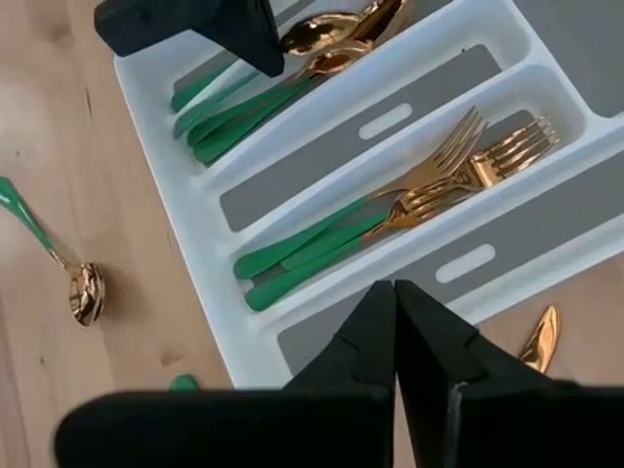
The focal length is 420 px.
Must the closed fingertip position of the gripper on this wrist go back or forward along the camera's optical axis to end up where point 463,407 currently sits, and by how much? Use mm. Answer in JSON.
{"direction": "back", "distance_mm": 54}

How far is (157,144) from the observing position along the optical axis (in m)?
0.33

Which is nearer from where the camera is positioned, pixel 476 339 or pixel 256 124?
pixel 476 339

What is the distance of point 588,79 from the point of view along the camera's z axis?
10.63 inches

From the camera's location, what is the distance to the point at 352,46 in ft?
1.03

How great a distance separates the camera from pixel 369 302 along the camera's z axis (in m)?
0.09

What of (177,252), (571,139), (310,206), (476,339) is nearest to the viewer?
(476,339)

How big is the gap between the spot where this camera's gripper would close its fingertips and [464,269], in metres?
0.19

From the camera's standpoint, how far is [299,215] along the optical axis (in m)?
0.31

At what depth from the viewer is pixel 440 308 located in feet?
0.28

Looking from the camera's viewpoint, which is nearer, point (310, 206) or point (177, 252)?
point (310, 206)

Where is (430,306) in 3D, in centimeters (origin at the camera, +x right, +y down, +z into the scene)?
(2.5, 1.5, 8.7)

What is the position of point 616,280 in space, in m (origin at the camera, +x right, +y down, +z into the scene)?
(0.194, 0.030, 0.251)

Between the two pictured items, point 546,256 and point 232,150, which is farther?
point 232,150

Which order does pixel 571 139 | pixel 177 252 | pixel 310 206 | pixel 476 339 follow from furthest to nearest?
pixel 177 252
pixel 310 206
pixel 571 139
pixel 476 339

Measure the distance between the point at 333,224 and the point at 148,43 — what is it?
0.524ft

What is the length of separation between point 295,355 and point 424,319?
24.1 cm

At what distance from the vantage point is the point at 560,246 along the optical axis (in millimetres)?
261

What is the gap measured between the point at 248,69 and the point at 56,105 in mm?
216

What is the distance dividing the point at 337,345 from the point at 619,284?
10.31 inches

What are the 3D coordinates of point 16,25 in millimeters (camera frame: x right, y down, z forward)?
(-307, -218, 469)

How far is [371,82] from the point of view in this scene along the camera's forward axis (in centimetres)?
30.9

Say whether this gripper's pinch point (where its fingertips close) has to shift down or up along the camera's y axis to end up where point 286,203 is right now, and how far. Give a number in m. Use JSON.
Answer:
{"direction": "up", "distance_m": 0.040}

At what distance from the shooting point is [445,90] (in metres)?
0.30

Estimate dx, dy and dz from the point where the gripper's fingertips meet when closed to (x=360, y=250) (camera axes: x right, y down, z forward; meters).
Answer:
(0.014, -0.006, 0.195)

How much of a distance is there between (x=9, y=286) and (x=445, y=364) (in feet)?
1.50

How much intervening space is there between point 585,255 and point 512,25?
155mm
